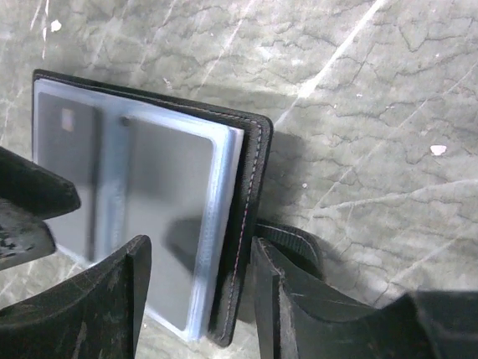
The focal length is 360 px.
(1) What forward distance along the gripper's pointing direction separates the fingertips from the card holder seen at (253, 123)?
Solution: Around 1.2 inches
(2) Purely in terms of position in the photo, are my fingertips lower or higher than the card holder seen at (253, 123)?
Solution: Lower
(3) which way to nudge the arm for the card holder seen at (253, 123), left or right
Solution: Right
